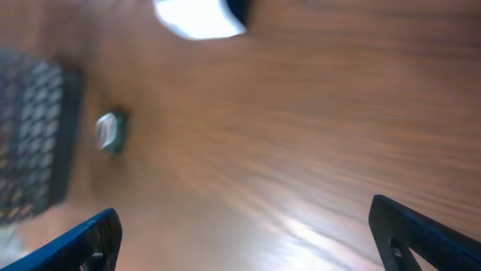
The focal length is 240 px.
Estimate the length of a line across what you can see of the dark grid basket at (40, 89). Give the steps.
Actual size ≈ 33.1 cm
Edge pixels: (40, 60), (40, 212)
Apparent size = 212 - 60 = 152 px
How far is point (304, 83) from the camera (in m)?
0.248
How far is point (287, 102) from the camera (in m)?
0.258
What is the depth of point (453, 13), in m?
0.182
